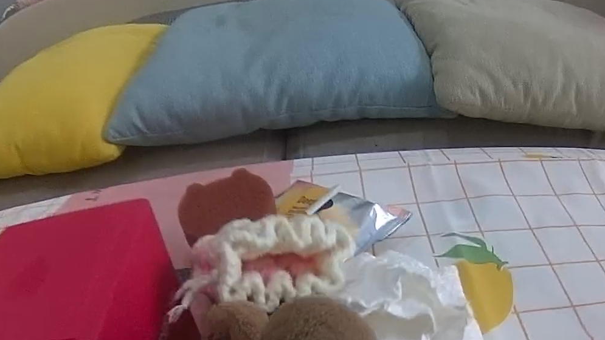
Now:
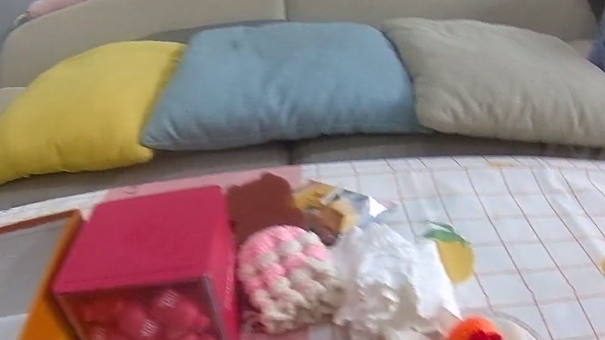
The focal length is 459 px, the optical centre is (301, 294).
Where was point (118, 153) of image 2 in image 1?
[80, 152]
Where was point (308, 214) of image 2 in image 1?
hidden
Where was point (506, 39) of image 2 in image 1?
[537, 9]
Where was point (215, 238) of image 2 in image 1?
[124, 287]
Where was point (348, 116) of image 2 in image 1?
[351, 98]
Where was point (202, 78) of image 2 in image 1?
[178, 59]
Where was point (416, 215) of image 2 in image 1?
[436, 226]
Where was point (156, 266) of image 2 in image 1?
[35, 334]
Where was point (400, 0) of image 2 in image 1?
out of view
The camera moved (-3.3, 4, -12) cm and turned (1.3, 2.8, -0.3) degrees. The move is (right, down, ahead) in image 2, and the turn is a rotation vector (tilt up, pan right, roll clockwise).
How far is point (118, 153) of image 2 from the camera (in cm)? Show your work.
Match in image 1: (80, 152)
Lens distortion: too large to triangulate
Depth by eye: about 63.6 cm
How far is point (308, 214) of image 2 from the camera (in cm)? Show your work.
Match in image 1: hidden, so can't triangulate
Depth by eye: about 48.1 cm
